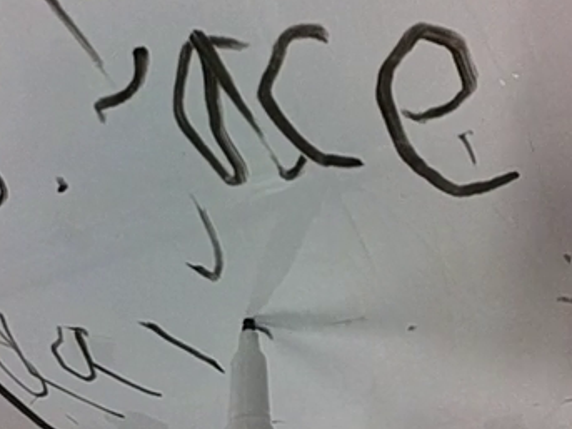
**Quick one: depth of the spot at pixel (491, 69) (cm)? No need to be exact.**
Roughly 8 centimeters.

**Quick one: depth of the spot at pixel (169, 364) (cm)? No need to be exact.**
Roughly 16 centimeters.

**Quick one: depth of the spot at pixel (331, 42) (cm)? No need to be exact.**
Roughly 9 centimeters.

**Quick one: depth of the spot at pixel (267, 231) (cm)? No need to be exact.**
Roughly 12 centimeters.

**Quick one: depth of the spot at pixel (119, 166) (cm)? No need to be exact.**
Roughly 11 centimeters.

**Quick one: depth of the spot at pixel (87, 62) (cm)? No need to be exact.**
Roughly 10 centimeters.

